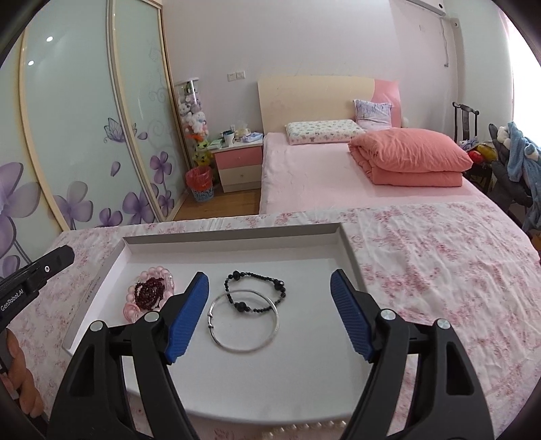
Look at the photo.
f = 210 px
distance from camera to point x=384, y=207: 31.5 cm
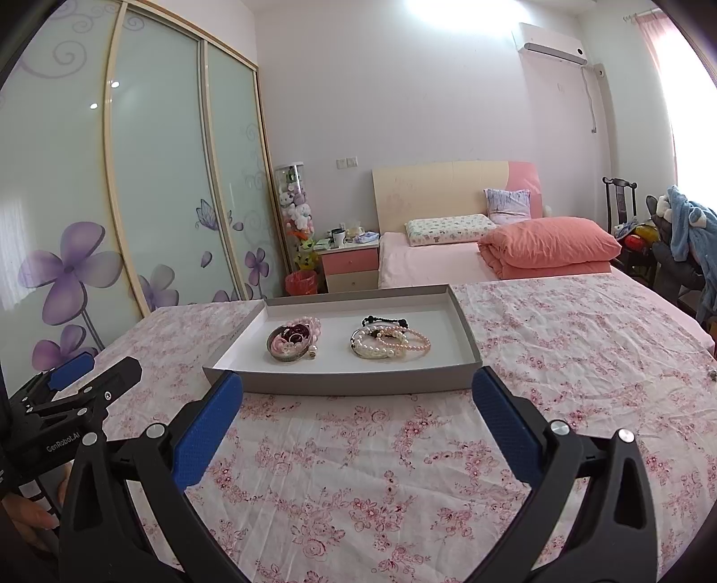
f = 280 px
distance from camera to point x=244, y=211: 180.7 cm
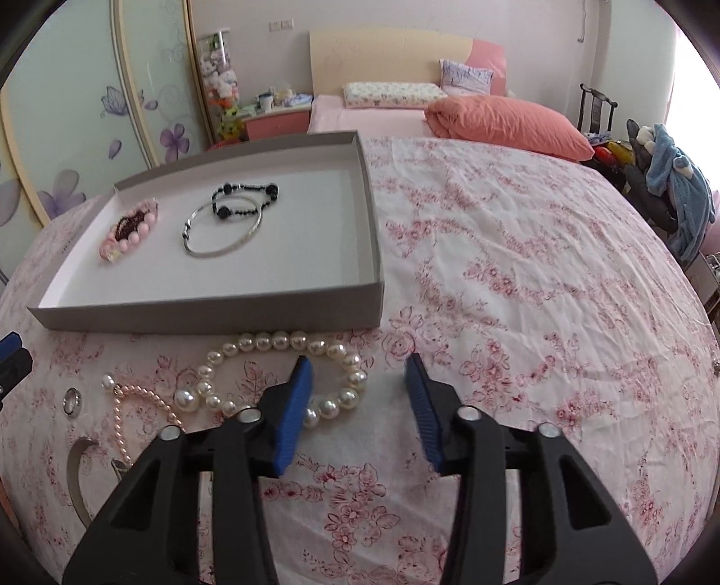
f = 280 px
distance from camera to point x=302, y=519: 8.3 cm
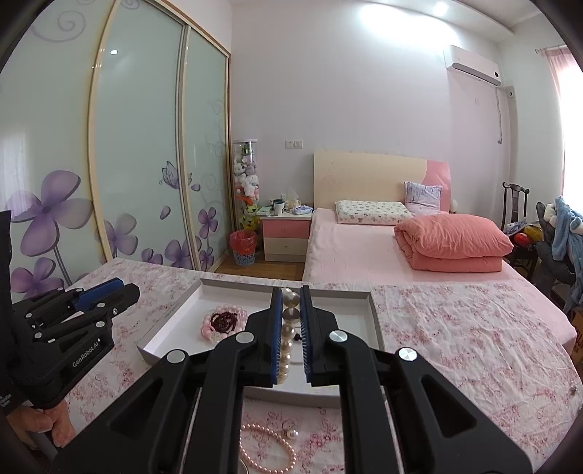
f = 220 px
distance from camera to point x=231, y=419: 4.1 cm
